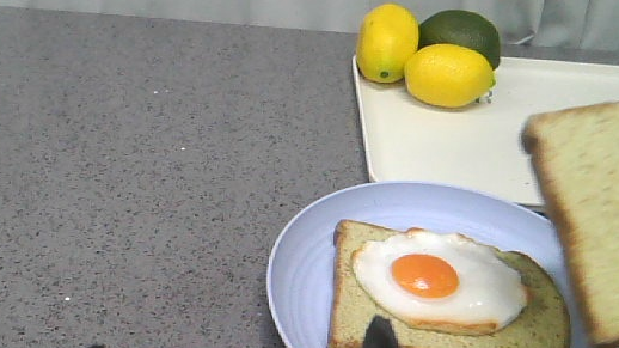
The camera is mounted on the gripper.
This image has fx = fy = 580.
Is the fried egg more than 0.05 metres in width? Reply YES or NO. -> YES
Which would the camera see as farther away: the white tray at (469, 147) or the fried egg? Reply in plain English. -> Given the white tray at (469, 147) and the fried egg, the farther one from the lens is the white tray.
